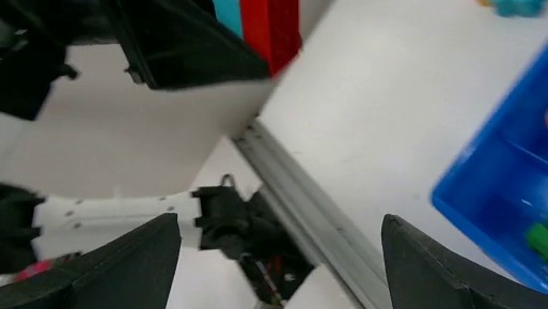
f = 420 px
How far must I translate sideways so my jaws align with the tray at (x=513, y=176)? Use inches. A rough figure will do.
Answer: From here, 9 inches to the right.
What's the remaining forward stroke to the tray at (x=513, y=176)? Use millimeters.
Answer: Around 193 millimeters to go.
